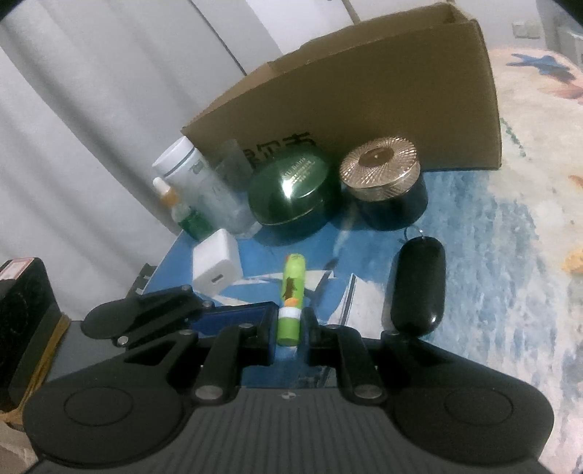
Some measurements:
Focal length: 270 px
the black oval key fob z distance from camera ... 13 centimetres
dist the spot at (323,182) to the spot at (299,226) ... 4 centimetres
distance from camera to the blue table cover at (473,233) ... 14 centimetres
can see the green domed jar ... yep
estimated depth of the spot at (417,104) ... 15 centimetres
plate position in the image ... not in this picture
the open cardboard box at (364,94) z-depth ... 16 centimetres
